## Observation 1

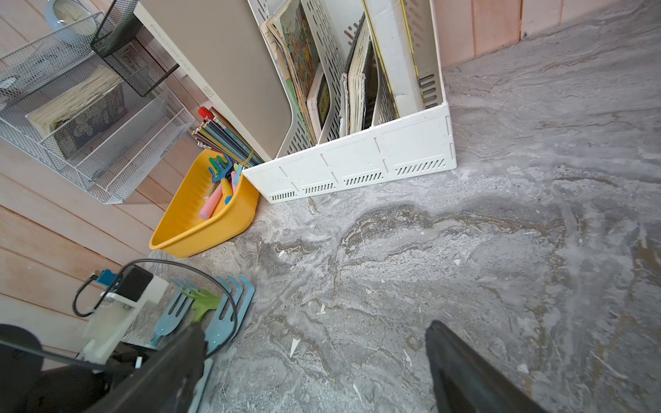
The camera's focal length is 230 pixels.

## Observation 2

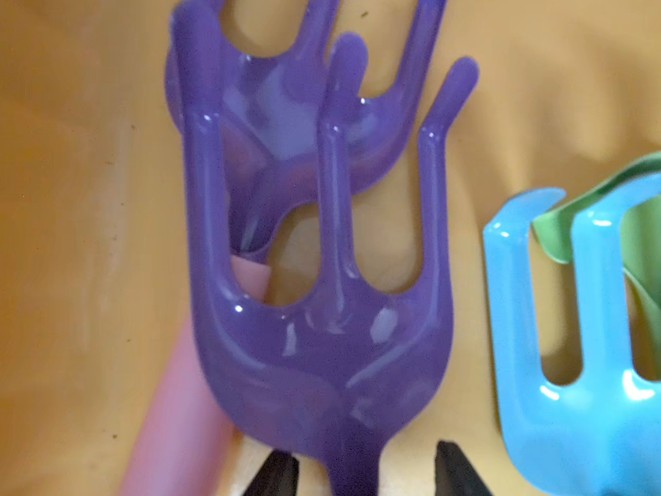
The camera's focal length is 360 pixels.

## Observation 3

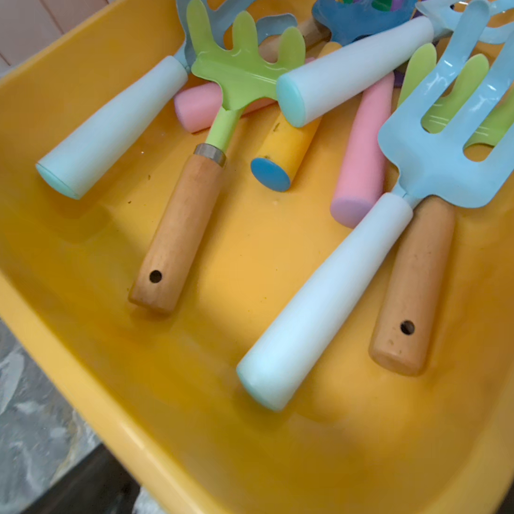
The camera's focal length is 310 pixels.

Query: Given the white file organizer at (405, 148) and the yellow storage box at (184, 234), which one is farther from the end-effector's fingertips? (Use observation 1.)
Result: The yellow storage box.
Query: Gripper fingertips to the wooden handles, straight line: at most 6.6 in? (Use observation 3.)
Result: Yes.
